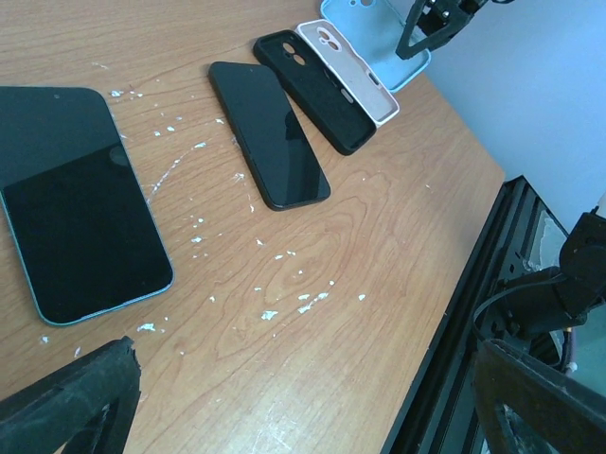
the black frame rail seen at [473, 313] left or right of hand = right
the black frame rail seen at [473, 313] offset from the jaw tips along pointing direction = 23.1cm
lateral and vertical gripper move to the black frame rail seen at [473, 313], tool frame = right by 17.1cm, down by 16.2cm
